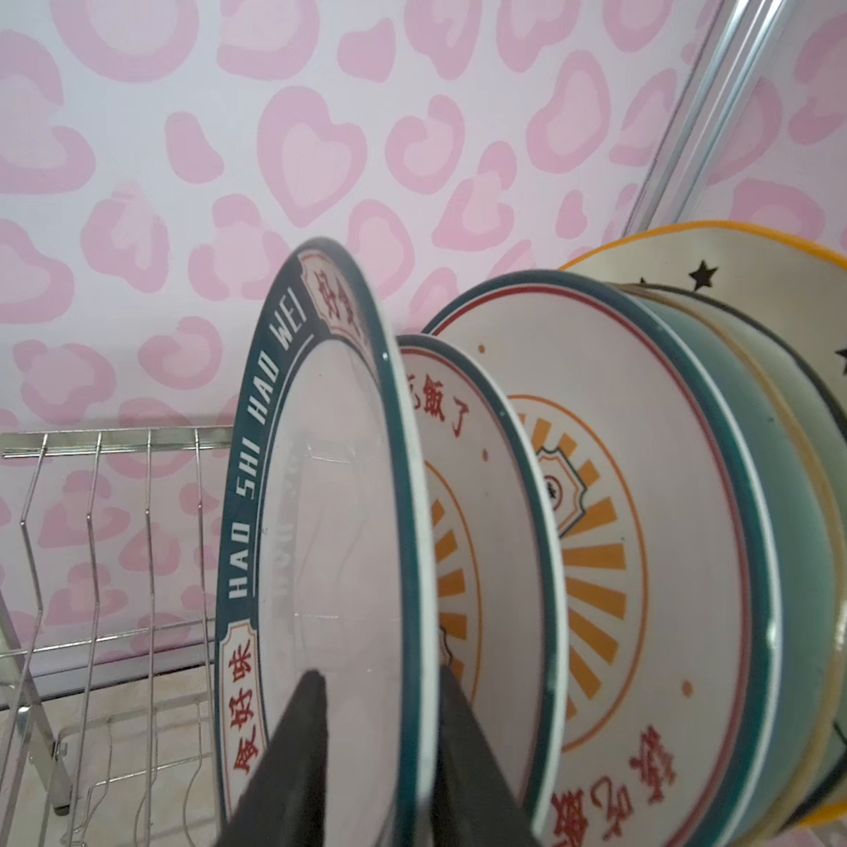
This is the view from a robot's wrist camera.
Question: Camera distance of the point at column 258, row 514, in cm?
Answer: 21.4

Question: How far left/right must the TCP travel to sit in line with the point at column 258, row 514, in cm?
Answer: 4.9 to the left

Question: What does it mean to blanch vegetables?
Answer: Boil briefly, then cool in ice water

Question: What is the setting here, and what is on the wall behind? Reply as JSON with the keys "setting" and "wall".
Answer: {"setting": "a metal wire rack", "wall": "white with pink heart and spot shapes"}

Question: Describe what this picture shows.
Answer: Several decorated plates stand on edge in a wire rack, with dark gripper fingers around the edge of the nearest one.

